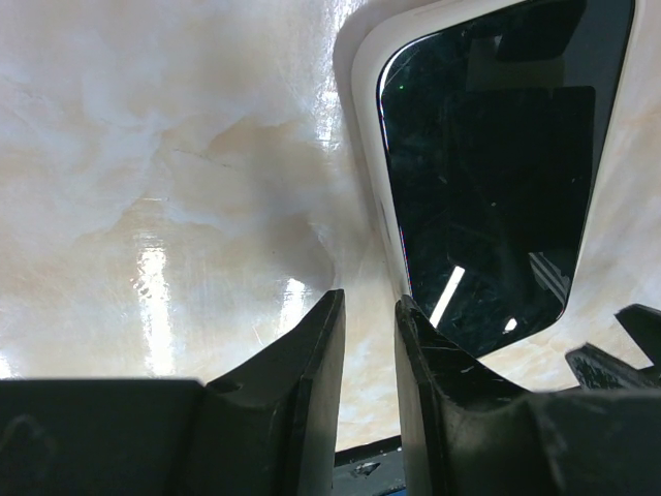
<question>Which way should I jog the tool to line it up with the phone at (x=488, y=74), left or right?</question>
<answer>Right.</answer>
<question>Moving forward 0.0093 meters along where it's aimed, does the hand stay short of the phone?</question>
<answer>Yes.</answer>
